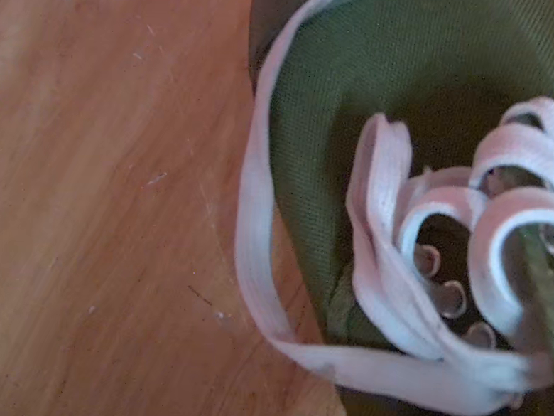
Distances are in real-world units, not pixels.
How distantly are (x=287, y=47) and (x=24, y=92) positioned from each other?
145mm

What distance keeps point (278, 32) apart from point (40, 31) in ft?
0.459

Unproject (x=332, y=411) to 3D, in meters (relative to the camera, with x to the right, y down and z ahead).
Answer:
(0.019, 0.064, 0.163)

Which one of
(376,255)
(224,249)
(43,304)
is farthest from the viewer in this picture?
(43,304)

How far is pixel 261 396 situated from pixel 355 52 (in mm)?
114

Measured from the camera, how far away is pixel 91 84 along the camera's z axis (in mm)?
222

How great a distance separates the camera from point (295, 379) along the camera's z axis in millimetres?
170

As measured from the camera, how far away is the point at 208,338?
0.611 feet

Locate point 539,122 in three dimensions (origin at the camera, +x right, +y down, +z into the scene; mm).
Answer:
(52, -16, 85)

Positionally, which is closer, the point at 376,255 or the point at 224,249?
the point at 376,255

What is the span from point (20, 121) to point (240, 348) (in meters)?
0.128

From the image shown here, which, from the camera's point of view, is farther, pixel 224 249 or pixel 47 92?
pixel 47 92

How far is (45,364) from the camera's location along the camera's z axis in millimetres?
213

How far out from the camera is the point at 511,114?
0.288 ft

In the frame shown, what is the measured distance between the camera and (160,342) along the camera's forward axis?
0.194 m

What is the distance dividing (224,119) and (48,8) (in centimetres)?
9.4

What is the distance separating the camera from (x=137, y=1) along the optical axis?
0.715 feet

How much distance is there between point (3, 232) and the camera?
0.753 ft

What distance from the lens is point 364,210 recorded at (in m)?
0.102

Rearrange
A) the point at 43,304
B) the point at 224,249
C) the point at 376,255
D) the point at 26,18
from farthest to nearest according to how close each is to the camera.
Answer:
1. the point at 26,18
2. the point at 43,304
3. the point at 224,249
4. the point at 376,255

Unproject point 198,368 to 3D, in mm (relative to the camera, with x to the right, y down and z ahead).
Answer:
(-25, 53, 186)
